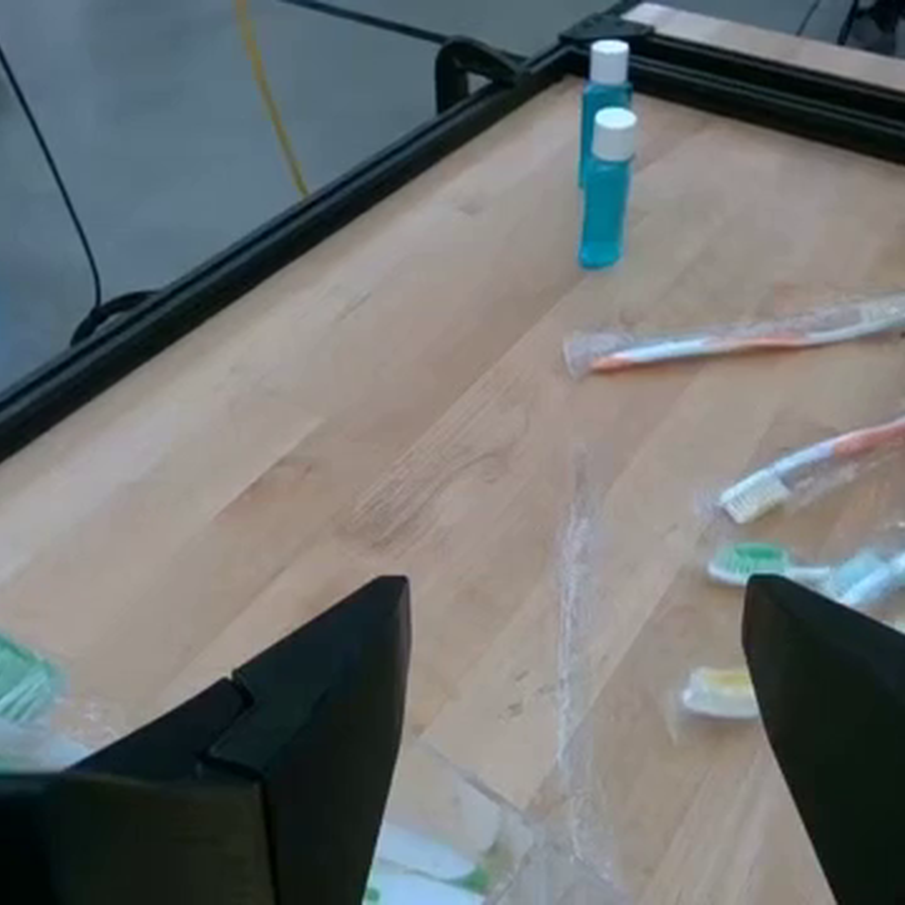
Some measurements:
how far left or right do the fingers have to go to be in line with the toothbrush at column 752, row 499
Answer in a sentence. Lining my fingers up with the toothbrush at column 752, row 499 takes a sideways move of 10.6 centimeters right.
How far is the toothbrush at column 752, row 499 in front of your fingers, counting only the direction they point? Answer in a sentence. Counting only the direction the gripper points, the toothbrush at column 752, row 499 is ahead of the jaw tips by 25.0 centimeters.
